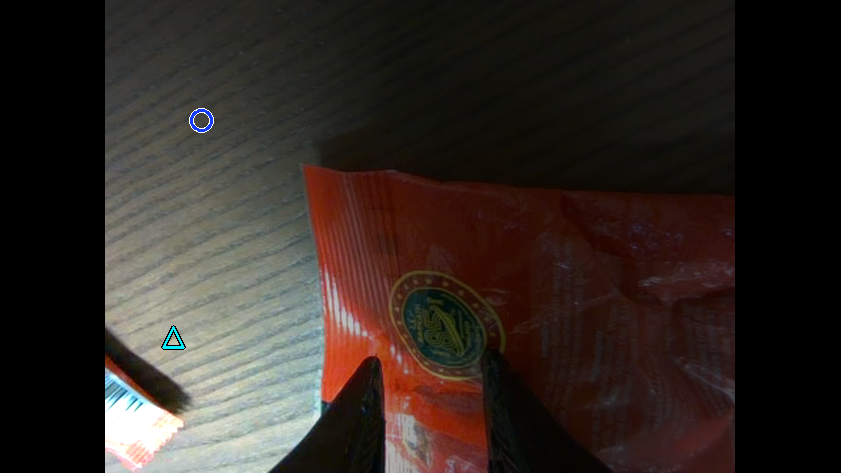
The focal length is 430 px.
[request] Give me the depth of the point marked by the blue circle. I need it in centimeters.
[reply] 11.1 centimetres.
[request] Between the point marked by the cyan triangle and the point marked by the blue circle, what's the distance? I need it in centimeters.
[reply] 6.6 centimetres.
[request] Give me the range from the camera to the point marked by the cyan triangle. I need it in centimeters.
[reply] 12.9 centimetres.
